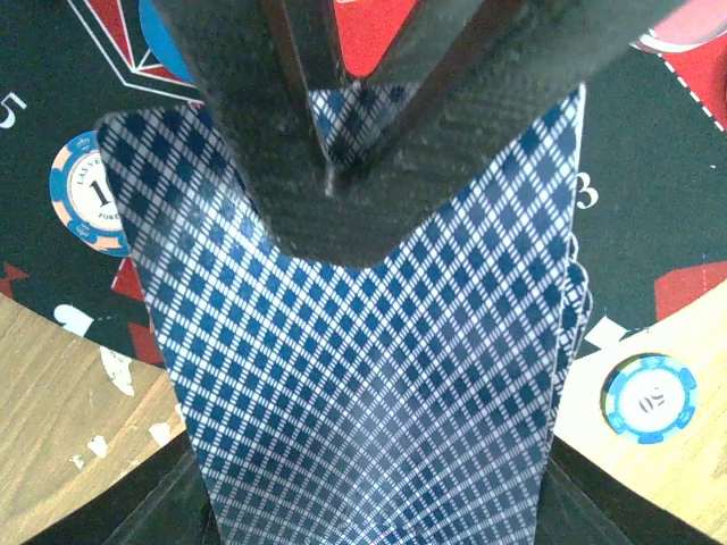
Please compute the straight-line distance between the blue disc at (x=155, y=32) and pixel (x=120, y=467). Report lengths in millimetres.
173 millimetres

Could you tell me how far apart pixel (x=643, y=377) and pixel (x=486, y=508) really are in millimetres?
152 millimetres

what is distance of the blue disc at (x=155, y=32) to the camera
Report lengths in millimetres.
156 millimetres

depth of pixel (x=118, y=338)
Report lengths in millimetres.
176 millimetres

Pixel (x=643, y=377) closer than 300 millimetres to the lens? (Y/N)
Y

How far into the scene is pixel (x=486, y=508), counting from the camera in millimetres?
70 millimetres

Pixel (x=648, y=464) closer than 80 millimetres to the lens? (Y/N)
N

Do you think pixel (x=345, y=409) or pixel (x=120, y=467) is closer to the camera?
pixel (x=345, y=409)

